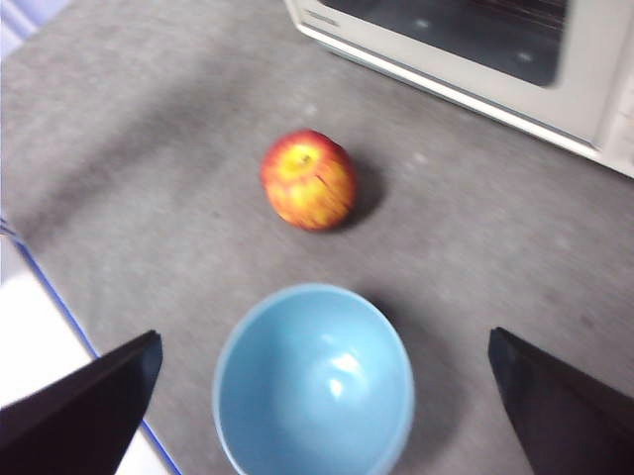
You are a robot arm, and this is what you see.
If the blue bowl at <313, 381> were slid to the apple, which way would it move in the image, down or up?
a: up b: down
a
in the photo, which way should the gripper shift sideways to get out of the way of the apple?
a: left b: right
b
